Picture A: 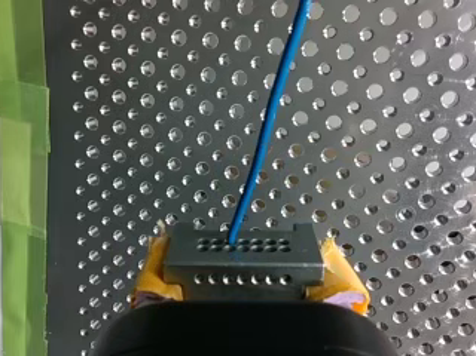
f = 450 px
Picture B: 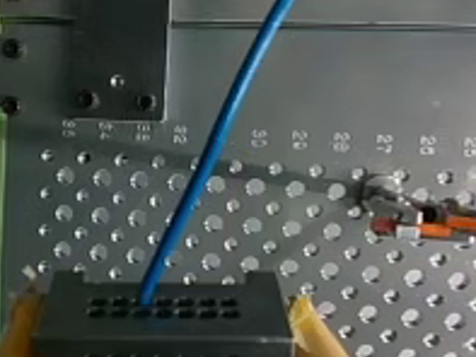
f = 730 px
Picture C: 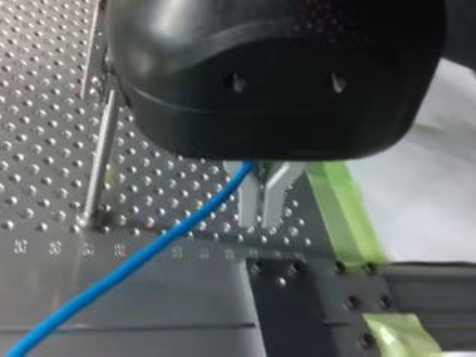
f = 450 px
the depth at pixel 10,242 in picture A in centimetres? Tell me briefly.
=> Its depth is about 35.1 cm.
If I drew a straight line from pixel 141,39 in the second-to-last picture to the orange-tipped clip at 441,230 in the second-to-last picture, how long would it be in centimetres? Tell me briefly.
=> That's roughly 20.8 cm.
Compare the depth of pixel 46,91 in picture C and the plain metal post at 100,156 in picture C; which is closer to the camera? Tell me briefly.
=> Closer: the plain metal post at 100,156 in picture C
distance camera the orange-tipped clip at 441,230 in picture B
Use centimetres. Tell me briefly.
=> I'd say 21.0 cm.
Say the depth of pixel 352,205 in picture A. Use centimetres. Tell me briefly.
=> About 28.0 cm from the camera.
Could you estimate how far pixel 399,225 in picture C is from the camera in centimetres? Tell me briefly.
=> Maybe 42.6 cm.
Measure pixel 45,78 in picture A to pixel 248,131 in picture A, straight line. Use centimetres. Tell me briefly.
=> Around 14.4 cm.
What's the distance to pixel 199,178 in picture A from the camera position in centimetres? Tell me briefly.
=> Close to 29.9 cm.
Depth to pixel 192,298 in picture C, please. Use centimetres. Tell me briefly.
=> Around 29.6 cm.
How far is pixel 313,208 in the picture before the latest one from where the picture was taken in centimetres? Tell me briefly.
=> Looks like 37.4 cm.
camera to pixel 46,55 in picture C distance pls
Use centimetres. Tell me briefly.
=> Its depth is about 41.1 cm.
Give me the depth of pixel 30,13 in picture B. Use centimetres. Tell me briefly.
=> The depth is 37.5 cm.
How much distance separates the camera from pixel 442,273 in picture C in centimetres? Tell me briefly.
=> About 41.1 cm.
